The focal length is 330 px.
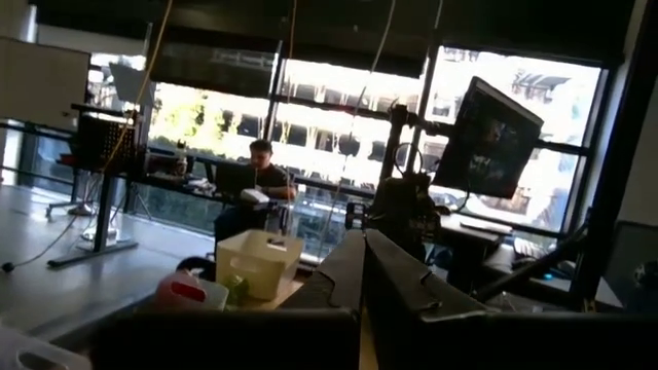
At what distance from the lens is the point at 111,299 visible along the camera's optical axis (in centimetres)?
214.6

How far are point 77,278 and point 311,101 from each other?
2.508 m

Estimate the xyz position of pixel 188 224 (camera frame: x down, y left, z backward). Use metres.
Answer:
(0.420, 1.664, -3.848)

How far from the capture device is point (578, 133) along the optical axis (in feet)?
9.770

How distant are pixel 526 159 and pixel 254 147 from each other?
2032 mm

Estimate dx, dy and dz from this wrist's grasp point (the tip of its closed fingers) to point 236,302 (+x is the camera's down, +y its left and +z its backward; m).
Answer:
(0.180, 0.176, -0.468)

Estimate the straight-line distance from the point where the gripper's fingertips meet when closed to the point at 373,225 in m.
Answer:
0.477

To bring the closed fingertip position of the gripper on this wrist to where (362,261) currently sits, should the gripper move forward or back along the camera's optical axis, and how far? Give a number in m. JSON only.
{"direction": "back", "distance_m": 0.027}

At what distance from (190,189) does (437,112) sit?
2.310 m

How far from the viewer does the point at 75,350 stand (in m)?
0.384

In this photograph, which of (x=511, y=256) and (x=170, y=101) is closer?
(x=511, y=256)

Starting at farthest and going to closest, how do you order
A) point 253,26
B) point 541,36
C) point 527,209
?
point 253,26, point 527,209, point 541,36

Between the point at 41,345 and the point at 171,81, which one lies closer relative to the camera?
the point at 41,345

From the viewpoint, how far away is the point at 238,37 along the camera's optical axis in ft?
11.692

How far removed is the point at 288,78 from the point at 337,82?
0.533 meters

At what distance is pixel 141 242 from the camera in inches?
128.73

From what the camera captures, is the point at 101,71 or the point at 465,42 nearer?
the point at 465,42

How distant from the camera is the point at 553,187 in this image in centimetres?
311.4

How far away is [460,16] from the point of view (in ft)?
9.801

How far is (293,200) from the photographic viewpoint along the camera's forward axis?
2.843 meters

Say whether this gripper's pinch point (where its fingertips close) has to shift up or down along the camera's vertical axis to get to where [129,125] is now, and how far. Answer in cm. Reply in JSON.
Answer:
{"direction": "up", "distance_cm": 43.2}

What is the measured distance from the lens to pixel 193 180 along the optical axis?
98.15 inches

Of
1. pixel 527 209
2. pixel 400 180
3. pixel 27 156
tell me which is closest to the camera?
pixel 400 180

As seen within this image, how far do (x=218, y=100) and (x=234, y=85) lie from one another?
0.248 meters

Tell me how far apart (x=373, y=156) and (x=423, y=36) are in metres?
1.249

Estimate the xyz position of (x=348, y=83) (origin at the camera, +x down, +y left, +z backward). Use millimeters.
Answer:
(-1076, -163, -3423)

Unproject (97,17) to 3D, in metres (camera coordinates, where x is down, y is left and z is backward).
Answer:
(-1.934, 2.666, -3.734)
